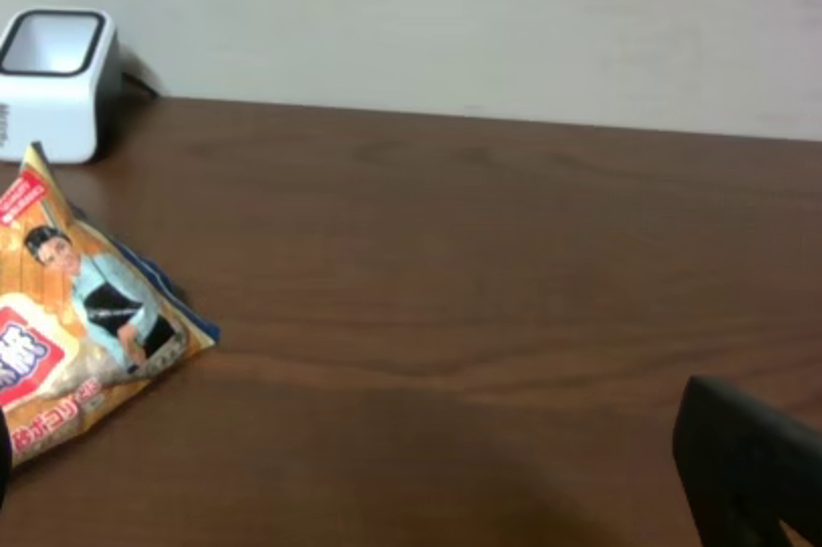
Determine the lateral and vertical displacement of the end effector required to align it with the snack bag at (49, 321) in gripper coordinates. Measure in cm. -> To center the snack bag at (49, 321) on the tool axis, the gripper moves 12.1 cm left and 9.0 cm down.
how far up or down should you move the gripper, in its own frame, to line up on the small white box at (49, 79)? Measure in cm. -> For the arm to point straight at the small white box at (49, 79), its up/down shift in gripper coordinates is 4.0 cm down.
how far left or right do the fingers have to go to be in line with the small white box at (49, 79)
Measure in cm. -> For the small white box at (49, 79): 20.3 cm left.
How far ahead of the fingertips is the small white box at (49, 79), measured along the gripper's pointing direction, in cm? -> The small white box at (49, 79): 38.9 cm.
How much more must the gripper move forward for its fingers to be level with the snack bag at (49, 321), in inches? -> Still 6.4 in.
